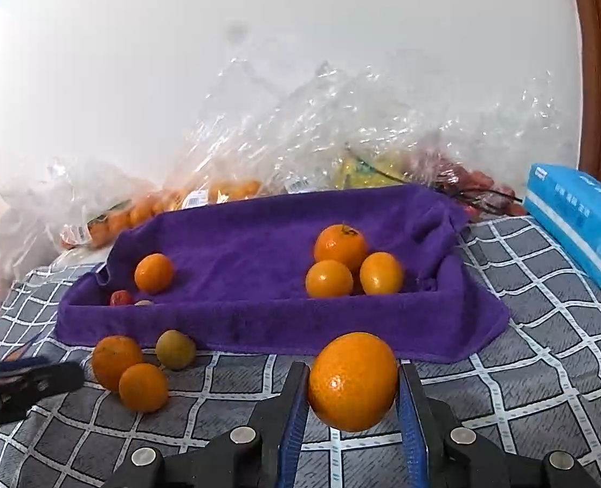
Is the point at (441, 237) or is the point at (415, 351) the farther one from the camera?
point at (441, 237)

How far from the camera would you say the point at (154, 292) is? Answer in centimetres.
29.6

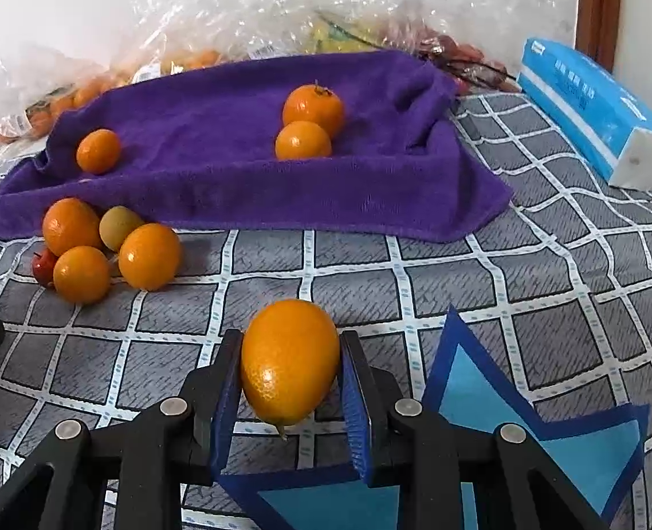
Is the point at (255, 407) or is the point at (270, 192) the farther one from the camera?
point at (270, 192)

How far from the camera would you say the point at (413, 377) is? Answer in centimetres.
12.8

